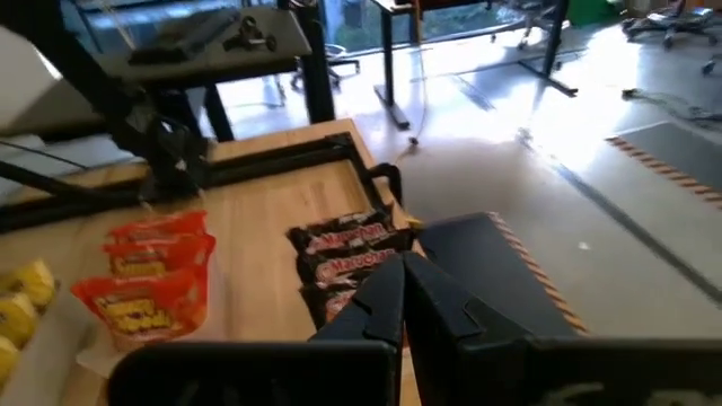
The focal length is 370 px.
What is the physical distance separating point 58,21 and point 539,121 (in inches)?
106.28

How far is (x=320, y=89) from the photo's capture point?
1717 millimetres

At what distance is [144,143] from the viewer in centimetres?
64.6

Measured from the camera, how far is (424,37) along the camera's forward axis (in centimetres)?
384.5

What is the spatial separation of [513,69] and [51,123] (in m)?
3.38

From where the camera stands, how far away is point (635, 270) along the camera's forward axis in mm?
1548

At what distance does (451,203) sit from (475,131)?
2.688 feet

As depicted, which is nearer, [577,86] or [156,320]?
[156,320]

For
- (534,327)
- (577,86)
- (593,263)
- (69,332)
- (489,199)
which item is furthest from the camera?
(577,86)

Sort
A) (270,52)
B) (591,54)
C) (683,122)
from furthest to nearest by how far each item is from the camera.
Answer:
(591,54) → (683,122) → (270,52)

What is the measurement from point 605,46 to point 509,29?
93.4cm

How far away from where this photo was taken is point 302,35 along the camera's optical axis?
104.2 cm

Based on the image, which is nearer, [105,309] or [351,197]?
[105,309]

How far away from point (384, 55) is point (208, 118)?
5.381 feet

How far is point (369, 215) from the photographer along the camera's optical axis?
49.0 centimetres

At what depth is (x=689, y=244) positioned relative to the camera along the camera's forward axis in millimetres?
1625

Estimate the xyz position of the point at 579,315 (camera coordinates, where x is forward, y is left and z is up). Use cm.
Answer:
(141.0, -82.1, -43.7)

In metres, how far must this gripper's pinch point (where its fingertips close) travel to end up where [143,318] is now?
0.44

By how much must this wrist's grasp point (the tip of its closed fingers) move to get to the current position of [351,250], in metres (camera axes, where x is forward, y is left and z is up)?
(0.337, 0.031, -0.040)

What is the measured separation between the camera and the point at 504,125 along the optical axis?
258.4cm

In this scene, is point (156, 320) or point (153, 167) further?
point (153, 167)

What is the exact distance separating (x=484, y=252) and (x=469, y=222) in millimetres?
201

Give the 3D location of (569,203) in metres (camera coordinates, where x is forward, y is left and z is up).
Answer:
(1.909, -1.056, -0.004)

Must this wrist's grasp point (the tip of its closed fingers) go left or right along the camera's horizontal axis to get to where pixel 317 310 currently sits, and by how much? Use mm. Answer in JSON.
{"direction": "left", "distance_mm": 65}

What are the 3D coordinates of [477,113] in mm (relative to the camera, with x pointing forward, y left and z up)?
(2746, -826, 674)

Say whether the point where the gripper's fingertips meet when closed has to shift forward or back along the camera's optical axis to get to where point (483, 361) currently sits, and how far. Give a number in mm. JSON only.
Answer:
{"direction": "back", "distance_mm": 61}

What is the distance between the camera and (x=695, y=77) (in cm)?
288.6
